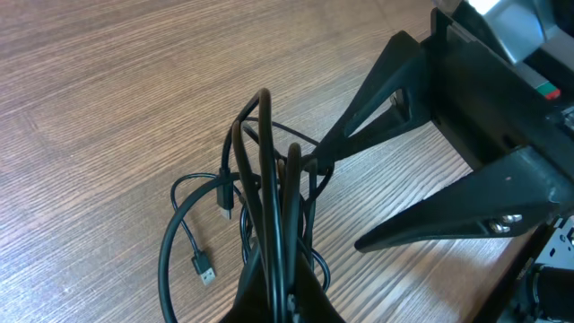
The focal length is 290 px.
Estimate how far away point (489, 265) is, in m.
0.391
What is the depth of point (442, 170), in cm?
40.0
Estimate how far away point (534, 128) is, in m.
0.101
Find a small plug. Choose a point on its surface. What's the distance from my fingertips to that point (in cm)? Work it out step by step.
Where the fingertips would meet: at (284, 265), depth ≈ 9.5 cm
Small plug: at (200, 259), depth ≈ 26.4 cm
Ahead = object depth - fingertip depth = 26.4 - 9.5 = 16.9 cm
Right of the fingertips ≈ -7.8 cm
Down from the fingertips ≈ 5.5 cm
Distance = sqrt(ahead^2 + right^2 + down^2) = sqrt(16.9^2 + (-7.8)^2 + 5.5^2) = 19.4 cm
